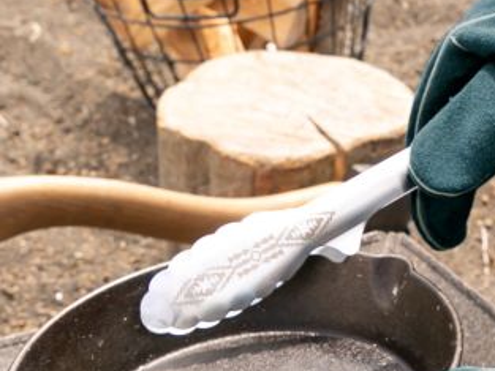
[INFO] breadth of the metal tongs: 40 millimetres
